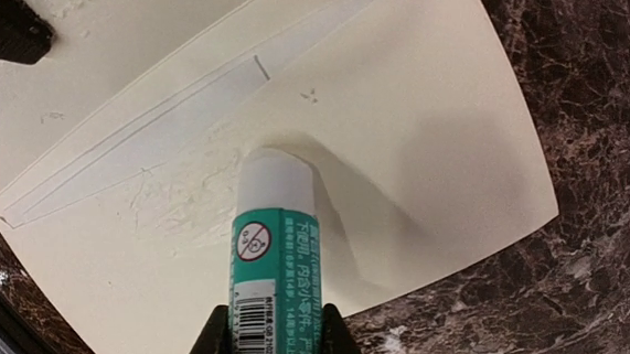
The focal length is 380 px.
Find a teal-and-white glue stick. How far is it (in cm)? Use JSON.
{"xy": [275, 271], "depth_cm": 8.0}
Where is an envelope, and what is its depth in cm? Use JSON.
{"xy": [397, 99], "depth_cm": 10.4}
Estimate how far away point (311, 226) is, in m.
0.09
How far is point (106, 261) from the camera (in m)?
0.14
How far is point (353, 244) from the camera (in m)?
0.12
